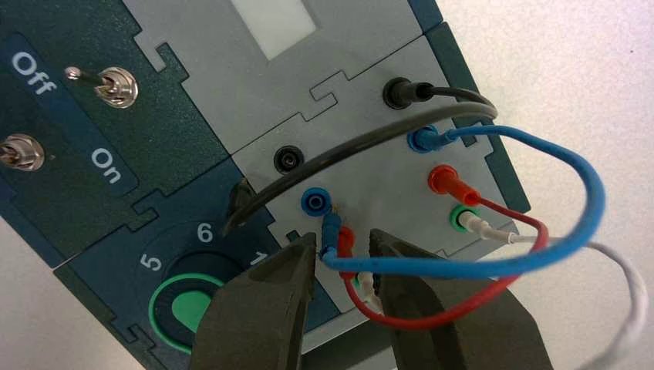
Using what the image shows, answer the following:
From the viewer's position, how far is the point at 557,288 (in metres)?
0.276

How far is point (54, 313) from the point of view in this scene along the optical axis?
10.52 inches

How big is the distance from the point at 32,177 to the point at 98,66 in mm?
62

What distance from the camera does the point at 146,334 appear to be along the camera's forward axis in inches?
6.78

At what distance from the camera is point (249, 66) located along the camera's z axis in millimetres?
140

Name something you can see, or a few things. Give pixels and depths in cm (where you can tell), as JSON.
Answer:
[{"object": "black wire", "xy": [345, 149]}, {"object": "red plug", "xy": [345, 240], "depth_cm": 15.6}, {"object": "red wire", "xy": [462, 304]}, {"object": "white wire", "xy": [637, 292]}, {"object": "blue wire", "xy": [594, 202]}]

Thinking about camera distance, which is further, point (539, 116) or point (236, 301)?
point (539, 116)

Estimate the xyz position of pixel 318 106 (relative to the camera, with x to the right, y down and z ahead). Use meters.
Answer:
(-0.003, -0.034, 0.145)

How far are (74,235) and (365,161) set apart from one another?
0.474ft

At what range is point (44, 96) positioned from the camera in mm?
140

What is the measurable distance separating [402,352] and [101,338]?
0.935 feet

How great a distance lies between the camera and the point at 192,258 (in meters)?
0.155

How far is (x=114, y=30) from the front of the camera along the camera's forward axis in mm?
135

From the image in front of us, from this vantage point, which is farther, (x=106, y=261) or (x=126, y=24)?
(x=106, y=261)

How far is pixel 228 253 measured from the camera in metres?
0.162

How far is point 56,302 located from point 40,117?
199 millimetres

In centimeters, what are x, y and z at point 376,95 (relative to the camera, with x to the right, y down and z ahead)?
(2.3, -3.8, 14.4)

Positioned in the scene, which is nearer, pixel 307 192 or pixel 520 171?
pixel 307 192
